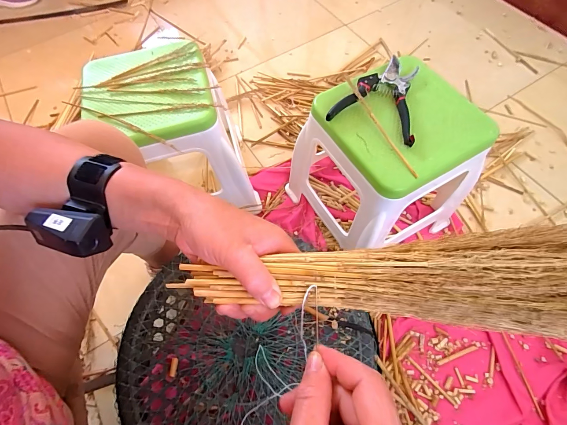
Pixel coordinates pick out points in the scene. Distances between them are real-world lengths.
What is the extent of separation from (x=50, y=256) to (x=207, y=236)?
0.260 metres

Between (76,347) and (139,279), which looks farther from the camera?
(139,279)

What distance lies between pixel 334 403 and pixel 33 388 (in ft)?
1.083

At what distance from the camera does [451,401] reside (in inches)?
23.61

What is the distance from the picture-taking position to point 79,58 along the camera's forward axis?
1.201m

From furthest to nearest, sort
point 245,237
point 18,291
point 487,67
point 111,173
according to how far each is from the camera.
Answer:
point 487,67 > point 18,291 > point 111,173 > point 245,237

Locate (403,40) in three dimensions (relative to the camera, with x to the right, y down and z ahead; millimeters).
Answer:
(425, -612, 1081)

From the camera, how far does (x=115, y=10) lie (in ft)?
4.082

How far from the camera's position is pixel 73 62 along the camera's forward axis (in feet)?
3.969

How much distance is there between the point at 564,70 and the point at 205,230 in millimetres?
1305

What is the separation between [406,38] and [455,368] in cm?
104.5

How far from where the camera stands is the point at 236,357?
1.477 feet

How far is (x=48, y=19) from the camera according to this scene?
50.49 inches

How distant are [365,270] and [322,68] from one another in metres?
0.977

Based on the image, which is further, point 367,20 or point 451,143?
point 367,20

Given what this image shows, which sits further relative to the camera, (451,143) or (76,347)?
(451,143)

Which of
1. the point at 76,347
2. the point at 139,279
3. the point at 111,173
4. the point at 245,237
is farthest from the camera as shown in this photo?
the point at 139,279

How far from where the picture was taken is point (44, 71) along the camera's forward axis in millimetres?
1197

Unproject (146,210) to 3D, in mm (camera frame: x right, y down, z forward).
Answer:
(-118, -1, 262)

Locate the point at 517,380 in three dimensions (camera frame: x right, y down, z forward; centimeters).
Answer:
(47.0, 33.9, 61.1)

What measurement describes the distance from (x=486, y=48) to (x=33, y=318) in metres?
1.385

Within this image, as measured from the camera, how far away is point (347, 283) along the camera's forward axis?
0.211 meters

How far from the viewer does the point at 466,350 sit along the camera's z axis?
640 millimetres
